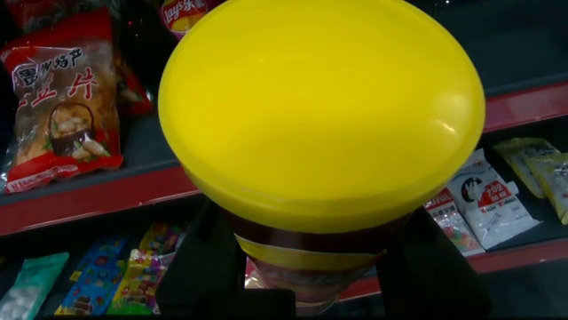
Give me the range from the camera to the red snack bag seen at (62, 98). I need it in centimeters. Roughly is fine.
Looks like 38 centimeters.
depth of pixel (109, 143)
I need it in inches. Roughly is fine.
Looks like 15 inches.
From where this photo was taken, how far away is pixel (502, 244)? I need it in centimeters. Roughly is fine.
Close to 61 centimeters.
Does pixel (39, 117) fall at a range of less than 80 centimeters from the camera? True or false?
true
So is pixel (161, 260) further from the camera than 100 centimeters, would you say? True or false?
false
